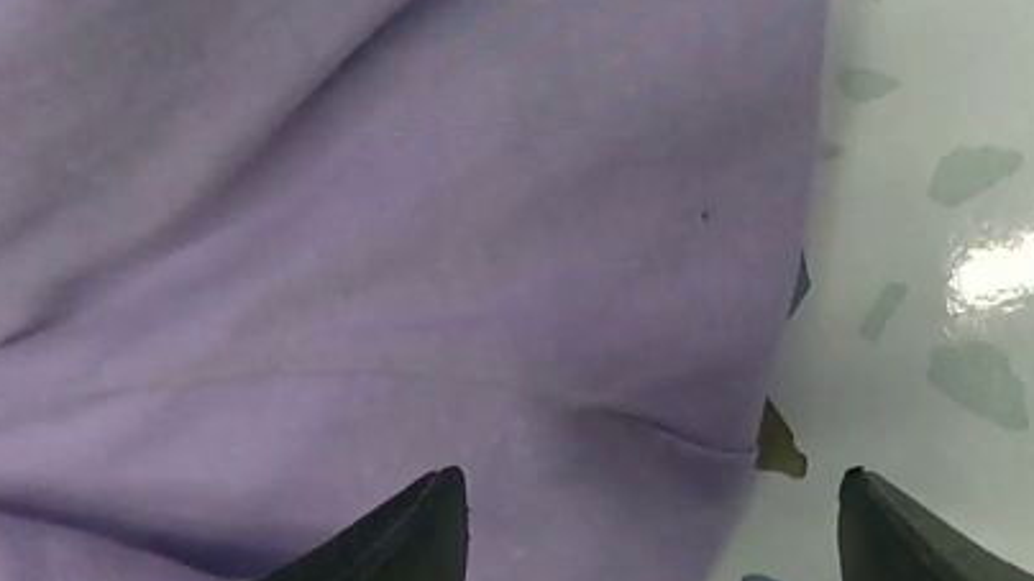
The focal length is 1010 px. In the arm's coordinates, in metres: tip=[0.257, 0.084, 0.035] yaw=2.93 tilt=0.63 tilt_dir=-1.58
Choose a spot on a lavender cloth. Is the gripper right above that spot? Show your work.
Lavender cloth: at (318, 119)
Going straight down, the gripper lands at: (672, 445)
Offset right in the picture: about -0.058 m
Offset up in the picture: about 0.054 m
Picture right, in the arm's axes = (cos(yaw), sin(yaw)) = (cos(2.93), sin(2.93)) = (-0.978, 0.210)
Picture up, in the arm's axes = (-sin(yaw), cos(yaw)) = (-0.210, -0.978)
Move = offset right * picture right + offset up * picture up = -0.058 * (-0.978, 0.210) + 0.054 * (-0.210, -0.978) = (0.045, -0.065) m
New position = tip + move = (0.257, 0.084) + (0.045, -0.065) = (0.302, 0.019) m
Distance to move = sqrt(0.045^2 + (-0.065)^2) = 0.079 m
Lined up (within 0.02 m)? 0.079 >= 0.02, so no
